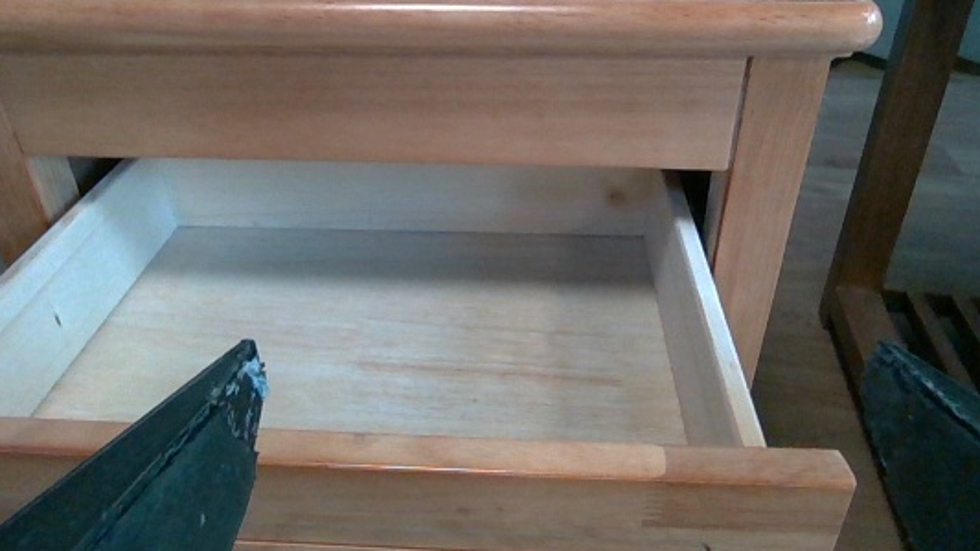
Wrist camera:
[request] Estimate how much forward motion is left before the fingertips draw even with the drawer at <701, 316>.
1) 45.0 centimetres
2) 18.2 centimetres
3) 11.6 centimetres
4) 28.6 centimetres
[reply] 2
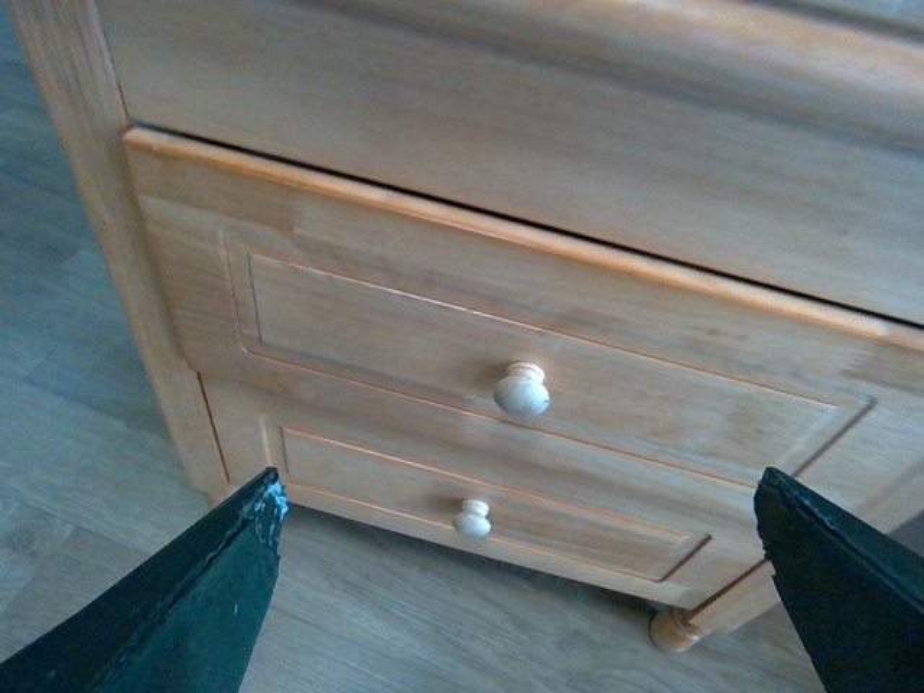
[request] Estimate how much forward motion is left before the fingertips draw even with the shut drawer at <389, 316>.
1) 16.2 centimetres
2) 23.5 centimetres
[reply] 1
